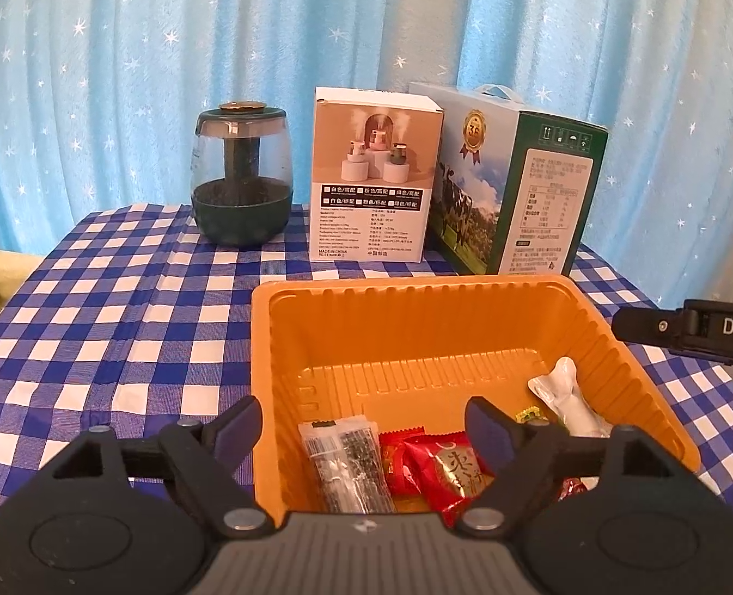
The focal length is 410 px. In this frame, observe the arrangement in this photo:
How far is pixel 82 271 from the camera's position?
399 millimetres

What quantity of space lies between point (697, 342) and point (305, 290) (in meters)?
0.245

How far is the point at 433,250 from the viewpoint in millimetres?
512

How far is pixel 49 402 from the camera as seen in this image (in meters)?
0.243

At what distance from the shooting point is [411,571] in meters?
0.048

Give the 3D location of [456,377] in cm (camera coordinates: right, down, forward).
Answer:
(7.4, 6.5, 32.3)

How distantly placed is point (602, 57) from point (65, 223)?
4.108 ft

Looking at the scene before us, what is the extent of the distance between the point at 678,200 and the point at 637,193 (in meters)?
0.108

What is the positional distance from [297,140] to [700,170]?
32.71 inches

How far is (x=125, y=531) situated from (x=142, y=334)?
319 mm

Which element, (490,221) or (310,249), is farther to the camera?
(310,249)

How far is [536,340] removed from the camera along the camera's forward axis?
13.90 inches

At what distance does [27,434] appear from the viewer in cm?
21.4

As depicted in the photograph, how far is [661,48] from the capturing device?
51.4cm

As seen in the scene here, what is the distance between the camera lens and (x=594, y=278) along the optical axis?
50.1 cm

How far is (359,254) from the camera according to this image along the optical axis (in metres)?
0.471

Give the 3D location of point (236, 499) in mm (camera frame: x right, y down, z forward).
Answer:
(-23, 36, 63)

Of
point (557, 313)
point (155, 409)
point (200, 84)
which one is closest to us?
point (155, 409)

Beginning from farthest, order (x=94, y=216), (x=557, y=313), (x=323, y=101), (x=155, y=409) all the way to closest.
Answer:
(x=94, y=216)
(x=323, y=101)
(x=557, y=313)
(x=155, y=409)

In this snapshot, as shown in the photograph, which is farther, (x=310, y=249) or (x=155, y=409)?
(x=310, y=249)

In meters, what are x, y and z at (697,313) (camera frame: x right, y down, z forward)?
(0.144, 0.006, 0.134)

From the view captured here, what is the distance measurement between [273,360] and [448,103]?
37.1 cm

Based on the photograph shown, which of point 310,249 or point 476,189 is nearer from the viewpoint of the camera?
point 476,189
